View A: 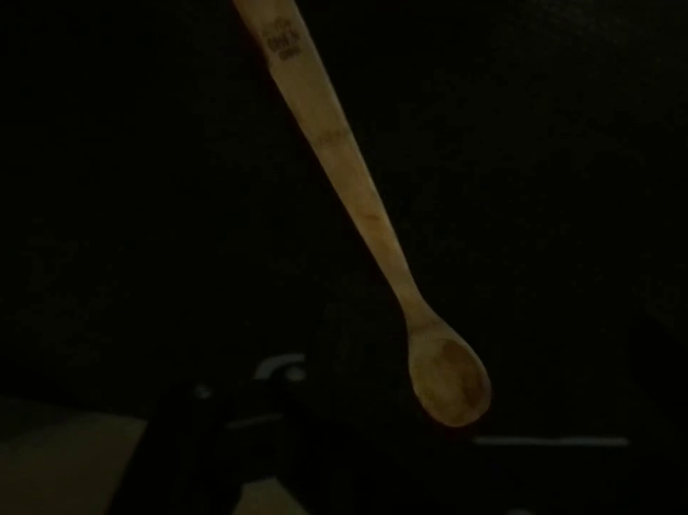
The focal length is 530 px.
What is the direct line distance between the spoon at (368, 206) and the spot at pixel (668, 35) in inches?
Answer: 6.5 inches
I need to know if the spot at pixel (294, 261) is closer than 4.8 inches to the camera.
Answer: No
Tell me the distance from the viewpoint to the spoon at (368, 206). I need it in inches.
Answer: 11.1 inches
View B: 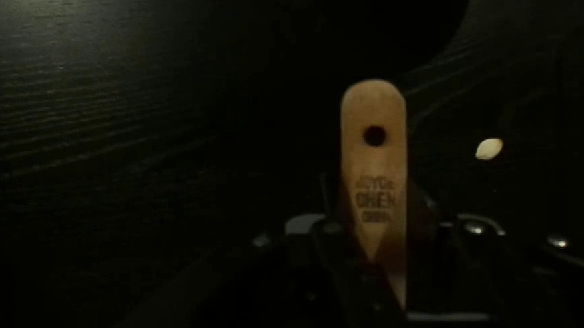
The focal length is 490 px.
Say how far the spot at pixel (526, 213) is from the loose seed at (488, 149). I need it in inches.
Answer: 2.0 inches
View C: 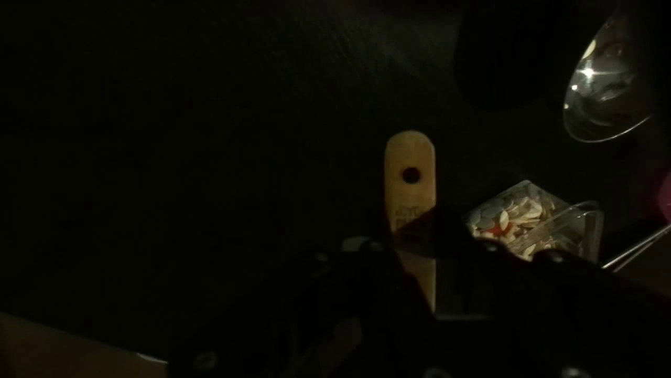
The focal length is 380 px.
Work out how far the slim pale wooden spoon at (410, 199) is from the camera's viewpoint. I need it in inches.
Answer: 6.0 inches
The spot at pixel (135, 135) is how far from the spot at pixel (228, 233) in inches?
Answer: 4.1 inches
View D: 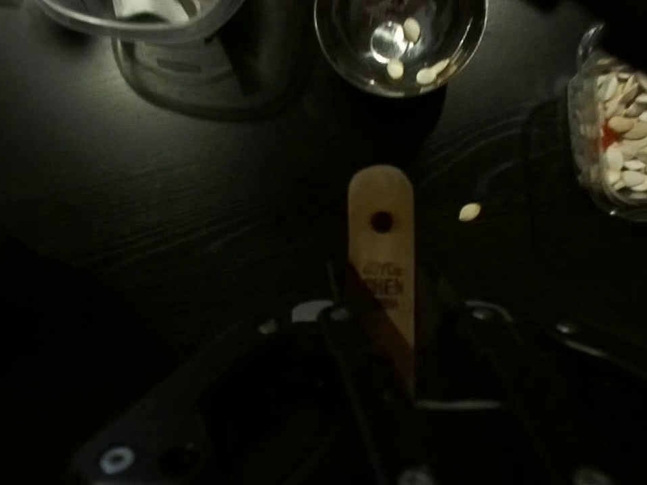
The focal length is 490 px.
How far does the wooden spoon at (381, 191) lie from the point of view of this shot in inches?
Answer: 5.9 inches
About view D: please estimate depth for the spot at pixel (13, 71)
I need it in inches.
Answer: 16.5 inches
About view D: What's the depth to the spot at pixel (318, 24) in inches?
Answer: 14.1 inches
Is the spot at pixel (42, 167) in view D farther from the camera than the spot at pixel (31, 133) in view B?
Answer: Yes
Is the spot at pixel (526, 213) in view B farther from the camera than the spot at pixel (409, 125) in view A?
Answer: Yes
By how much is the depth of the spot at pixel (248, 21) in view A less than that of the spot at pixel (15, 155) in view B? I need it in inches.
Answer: 2.1 inches
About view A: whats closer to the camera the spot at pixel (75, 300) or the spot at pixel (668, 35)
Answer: The spot at pixel (668, 35)
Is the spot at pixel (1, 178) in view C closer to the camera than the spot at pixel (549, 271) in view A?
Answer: Yes
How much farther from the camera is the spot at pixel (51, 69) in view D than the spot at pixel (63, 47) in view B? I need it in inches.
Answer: 5.3 inches
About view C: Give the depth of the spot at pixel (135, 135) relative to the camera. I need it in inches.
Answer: 9.1 inches
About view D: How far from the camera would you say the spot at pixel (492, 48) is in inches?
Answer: 16.6 inches
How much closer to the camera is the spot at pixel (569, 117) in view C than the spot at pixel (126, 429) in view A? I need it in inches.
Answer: 2.2 inches
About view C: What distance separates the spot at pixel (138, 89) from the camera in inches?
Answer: 8.6 inches
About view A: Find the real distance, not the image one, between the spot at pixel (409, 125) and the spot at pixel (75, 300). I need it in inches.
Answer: 8.2 inches
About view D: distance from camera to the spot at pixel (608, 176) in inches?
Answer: 15.7 inches
